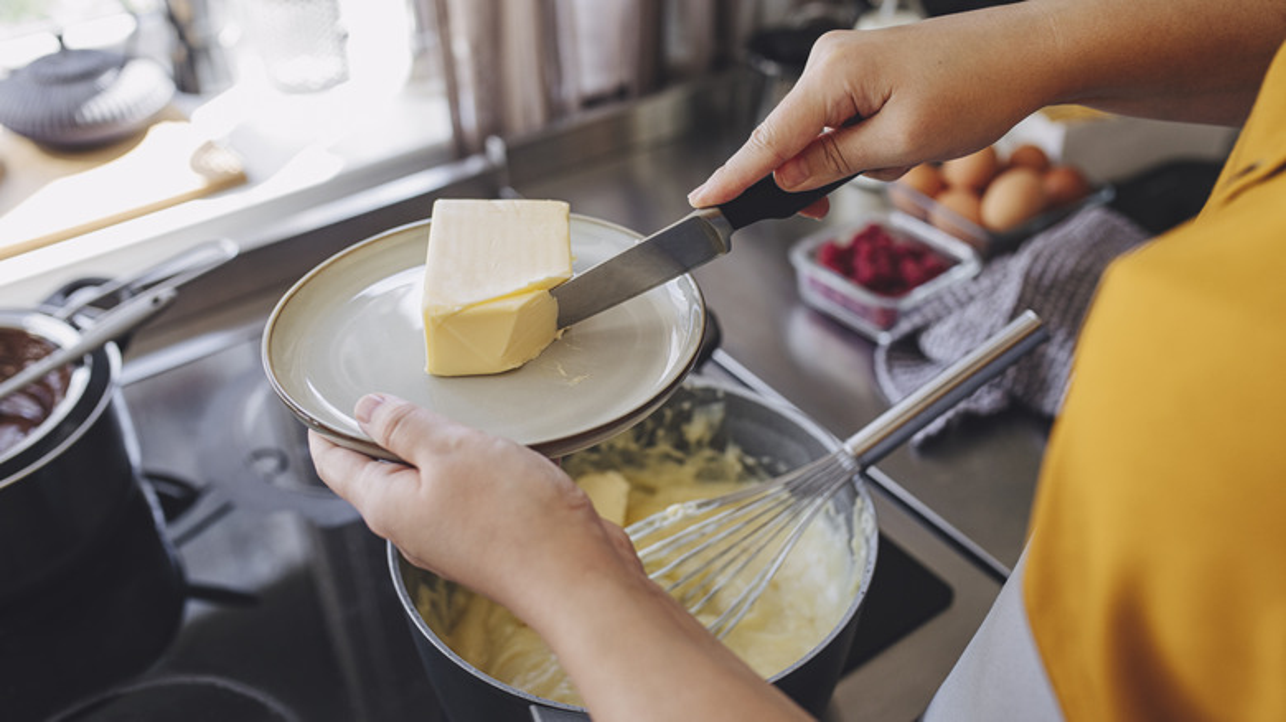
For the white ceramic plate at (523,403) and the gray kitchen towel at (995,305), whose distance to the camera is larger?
The gray kitchen towel
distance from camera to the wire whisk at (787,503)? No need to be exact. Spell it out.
Seven hundred ten millimetres
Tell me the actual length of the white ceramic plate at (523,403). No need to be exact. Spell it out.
One hundred ninety-four millimetres
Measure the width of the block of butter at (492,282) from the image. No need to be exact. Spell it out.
Sixty-two millimetres
